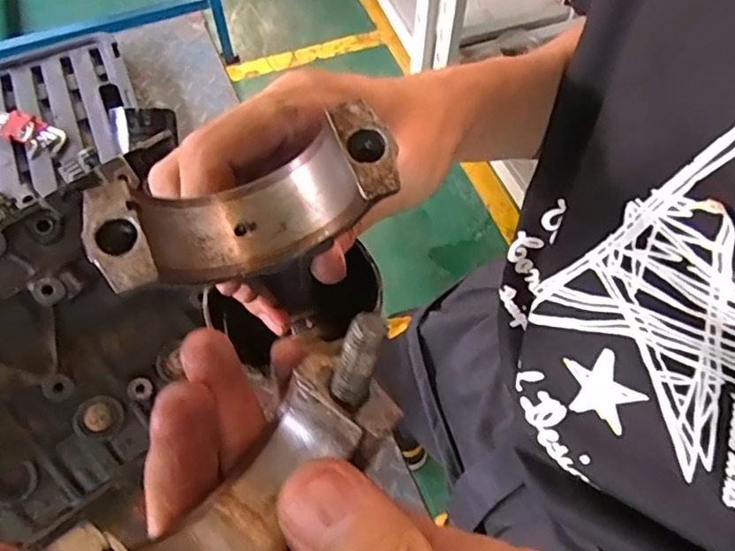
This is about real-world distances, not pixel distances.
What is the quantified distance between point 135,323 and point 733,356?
20.50 inches

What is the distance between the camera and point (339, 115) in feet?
0.469

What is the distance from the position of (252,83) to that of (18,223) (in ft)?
5.611

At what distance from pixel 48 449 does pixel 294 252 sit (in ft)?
1.831

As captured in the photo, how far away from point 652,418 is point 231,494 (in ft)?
0.726

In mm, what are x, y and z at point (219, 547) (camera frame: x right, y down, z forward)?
(-31, 58, 121)

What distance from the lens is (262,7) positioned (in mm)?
2218

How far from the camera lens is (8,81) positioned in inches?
39.19

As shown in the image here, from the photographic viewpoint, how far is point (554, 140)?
1.083 ft

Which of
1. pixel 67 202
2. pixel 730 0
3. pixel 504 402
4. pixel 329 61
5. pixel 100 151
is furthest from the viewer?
pixel 329 61

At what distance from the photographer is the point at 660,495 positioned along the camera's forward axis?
10.97 inches

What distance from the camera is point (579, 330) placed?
292 mm

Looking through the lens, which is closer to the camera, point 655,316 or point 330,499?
point 330,499

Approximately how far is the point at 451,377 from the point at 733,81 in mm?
324

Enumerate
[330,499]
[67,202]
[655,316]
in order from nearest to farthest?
1. [330,499]
2. [655,316]
3. [67,202]

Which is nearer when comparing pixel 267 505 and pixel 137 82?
pixel 267 505

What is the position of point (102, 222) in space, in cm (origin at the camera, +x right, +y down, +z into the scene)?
(-6.2, -1.2, 13.3)

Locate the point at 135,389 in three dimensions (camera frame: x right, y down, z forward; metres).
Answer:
(-0.228, 0.112, 0.559)

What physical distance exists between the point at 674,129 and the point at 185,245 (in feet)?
0.633

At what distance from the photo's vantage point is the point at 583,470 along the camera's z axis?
0.298 m

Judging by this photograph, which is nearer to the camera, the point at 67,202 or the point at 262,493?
the point at 262,493

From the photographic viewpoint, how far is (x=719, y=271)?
0.216m

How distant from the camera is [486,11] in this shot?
2037mm
